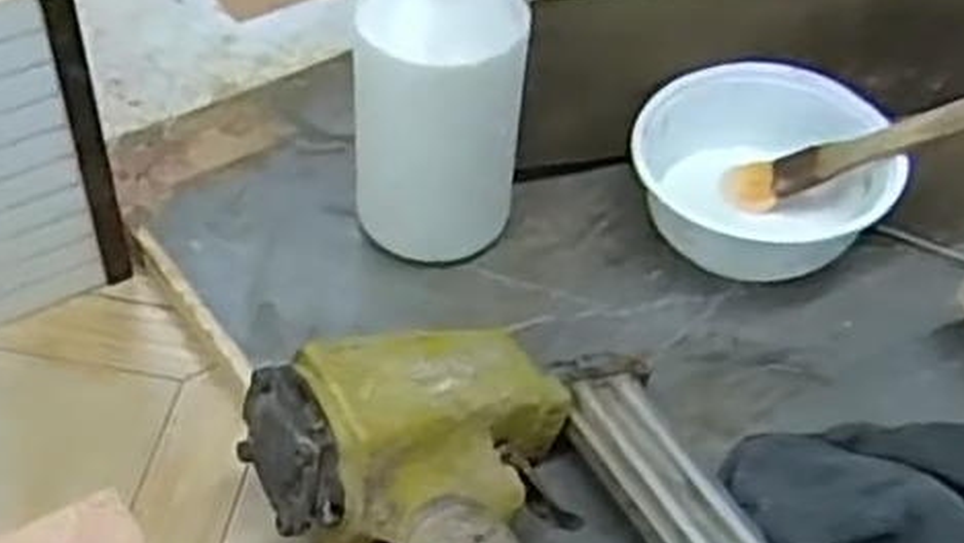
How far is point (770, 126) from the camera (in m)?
0.53
